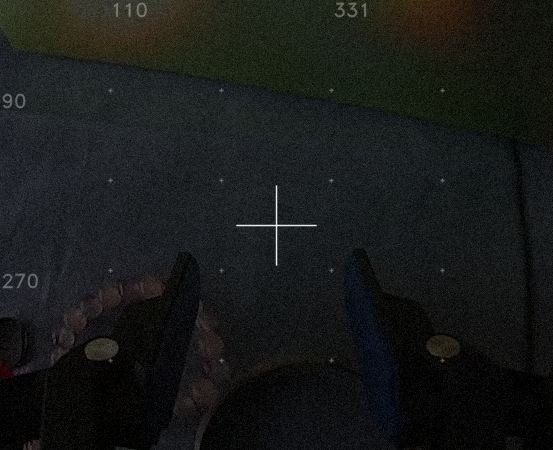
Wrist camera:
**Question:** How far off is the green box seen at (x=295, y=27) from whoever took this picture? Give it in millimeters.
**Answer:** 143

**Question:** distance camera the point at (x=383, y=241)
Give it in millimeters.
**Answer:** 147

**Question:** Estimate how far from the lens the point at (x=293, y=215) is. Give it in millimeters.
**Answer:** 154

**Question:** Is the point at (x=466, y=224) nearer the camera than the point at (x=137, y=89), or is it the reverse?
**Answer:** point at (x=466, y=224)

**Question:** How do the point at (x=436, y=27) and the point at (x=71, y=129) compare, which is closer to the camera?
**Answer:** point at (x=436, y=27)

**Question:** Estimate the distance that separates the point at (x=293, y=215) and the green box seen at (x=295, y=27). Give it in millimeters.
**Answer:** 65

